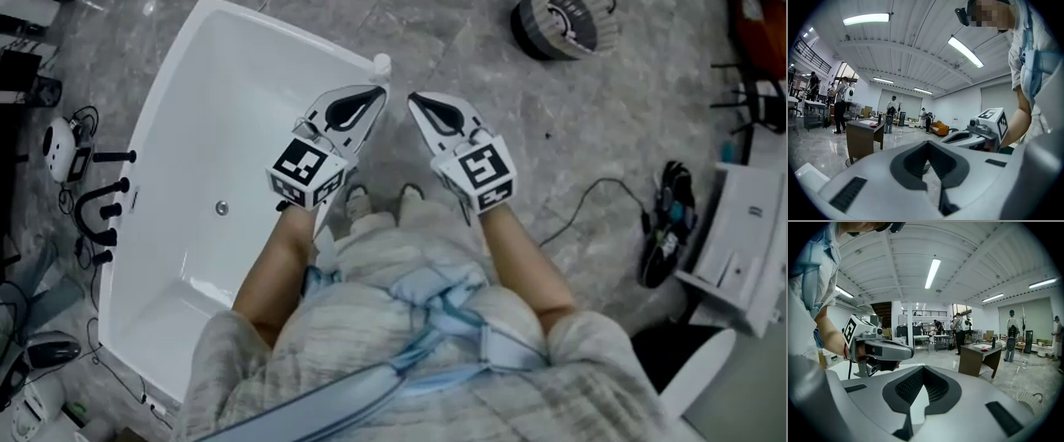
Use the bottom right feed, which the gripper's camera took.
Could you estimate how far the dark wooden desk near [978, 360] is from the camera?
=> 0.73 m
What is the depth value of the spot at pixel [938, 351]?
=> 3.13 m
Would you say the spot at pixel [962, 370] sits under 0.7 m away from the camera? (yes/no)
=> No
dist the spot at pixel [938, 351] to the spot at pixel [962, 370]?
=> 2.11 m
How far does the spot at pixel [926, 299] lie from the point of view of this shot?
=> 3.15 m
